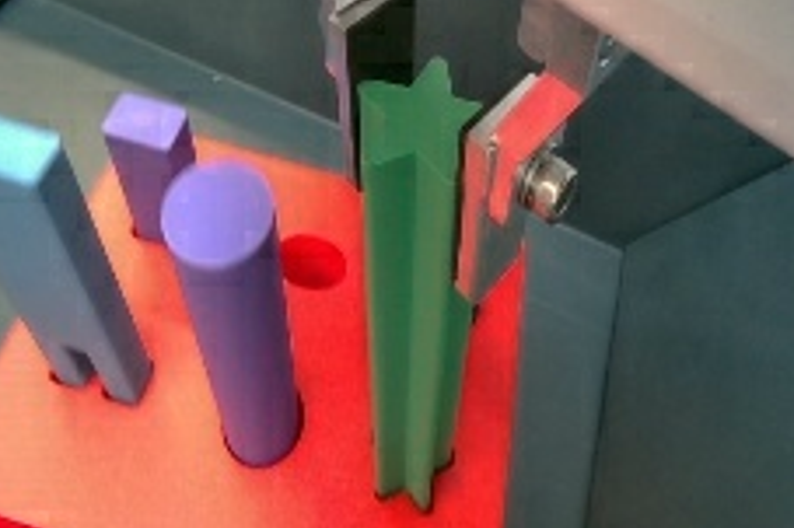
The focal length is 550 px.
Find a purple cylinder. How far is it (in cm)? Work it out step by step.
Pixel: (218, 218)
Edge pixels: (195, 318), (285, 308)
Size in pixels = √((285 − 195)² + (318 − 308)²) = 91 px
Real size ≈ 2.8 cm
Depth = focal length × real size ÷ size in pixels = 550 × 2.8 ÷ 91 = 16.9 cm
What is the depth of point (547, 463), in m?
0.30
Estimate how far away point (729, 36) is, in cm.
6.4
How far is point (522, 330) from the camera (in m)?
0.33
